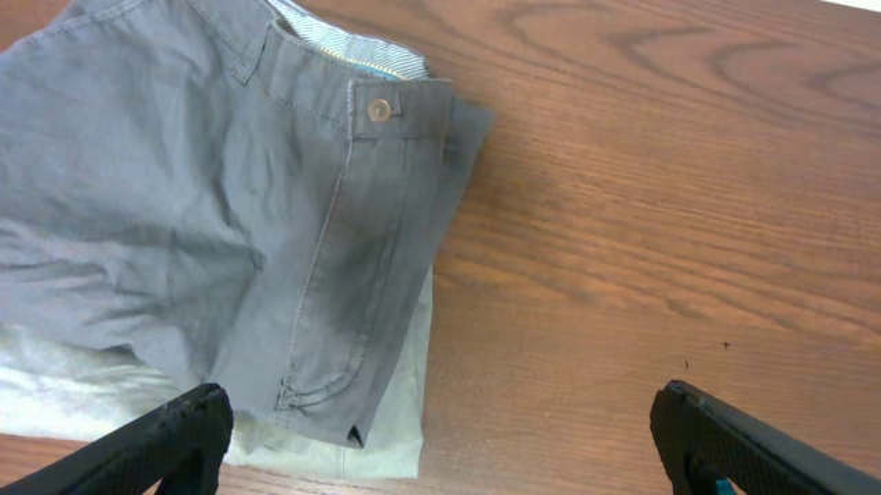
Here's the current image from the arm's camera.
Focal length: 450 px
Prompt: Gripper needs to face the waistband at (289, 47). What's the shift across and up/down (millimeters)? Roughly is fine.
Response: Left by 91 millimeters; up by 63 millimeters

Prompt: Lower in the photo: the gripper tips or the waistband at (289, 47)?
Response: The gripper tips

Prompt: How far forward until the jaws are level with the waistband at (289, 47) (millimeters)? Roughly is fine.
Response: 217 millimeters

